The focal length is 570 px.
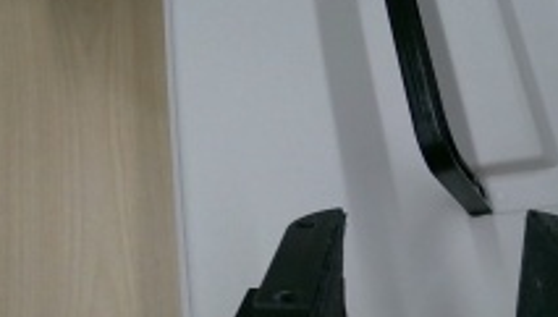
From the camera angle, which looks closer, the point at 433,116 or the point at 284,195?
the point at 433,116

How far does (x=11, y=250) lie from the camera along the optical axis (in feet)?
1.09

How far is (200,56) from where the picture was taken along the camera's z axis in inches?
7.67

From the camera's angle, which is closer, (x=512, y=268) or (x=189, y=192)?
(x=512, y=268)

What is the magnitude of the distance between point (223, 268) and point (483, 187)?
80 millimetres

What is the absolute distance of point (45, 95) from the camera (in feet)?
1.23

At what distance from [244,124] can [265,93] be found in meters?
0.01

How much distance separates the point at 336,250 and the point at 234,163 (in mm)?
88

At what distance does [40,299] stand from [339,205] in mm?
216

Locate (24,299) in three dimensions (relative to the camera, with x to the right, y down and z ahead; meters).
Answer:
(-0.132, 0.076, 0.320)

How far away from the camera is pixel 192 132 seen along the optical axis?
18.4cm

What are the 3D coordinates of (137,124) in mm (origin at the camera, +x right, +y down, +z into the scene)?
(-82, -19, 360)

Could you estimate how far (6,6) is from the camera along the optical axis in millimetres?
409

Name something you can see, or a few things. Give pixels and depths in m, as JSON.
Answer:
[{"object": "handle", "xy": [425, 82], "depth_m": 0.133}, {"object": "table", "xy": [58, 161], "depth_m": 0.355}, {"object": "lid", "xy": [268, 95], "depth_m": 0.186}]

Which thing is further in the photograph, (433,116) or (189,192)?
(189,192)

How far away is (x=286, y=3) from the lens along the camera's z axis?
0.20m

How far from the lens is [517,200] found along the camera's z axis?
0.17 m

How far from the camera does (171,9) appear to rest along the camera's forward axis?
0.673 feet
